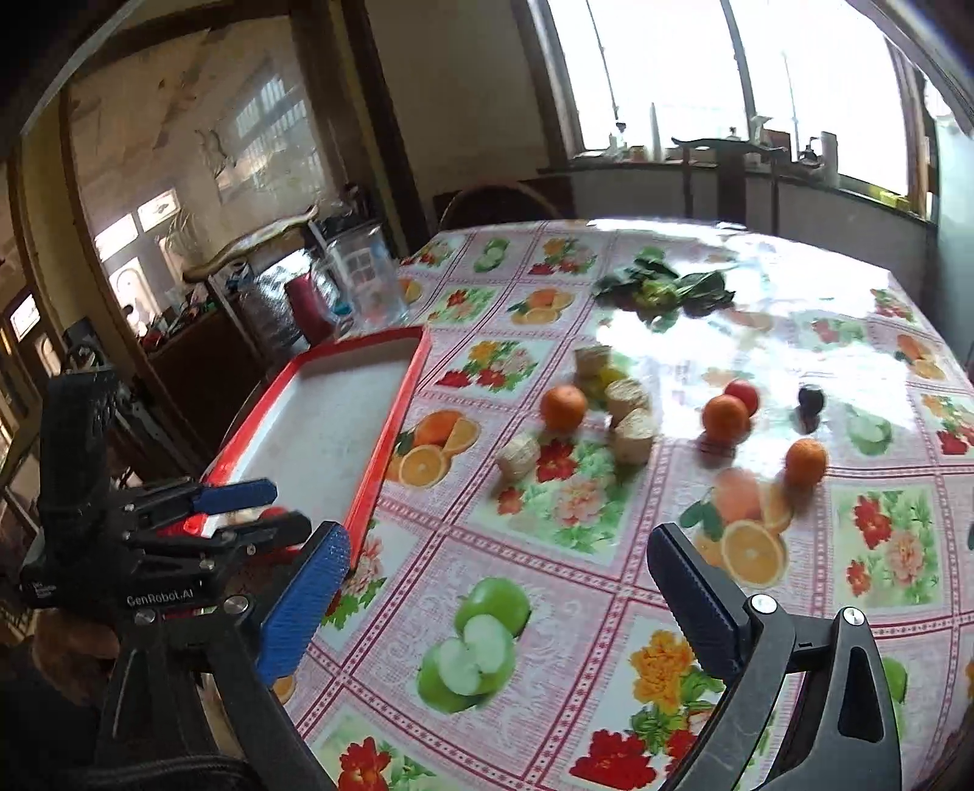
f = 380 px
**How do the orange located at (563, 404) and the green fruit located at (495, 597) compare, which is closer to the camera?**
the green fruit

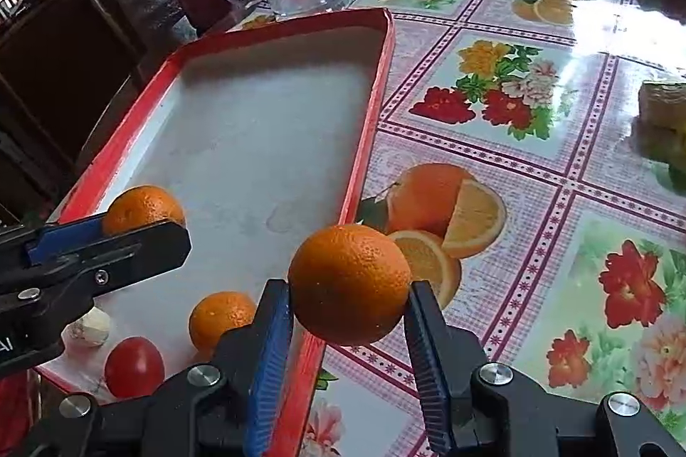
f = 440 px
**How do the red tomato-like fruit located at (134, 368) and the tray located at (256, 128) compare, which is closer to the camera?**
the red tomato-like fruit

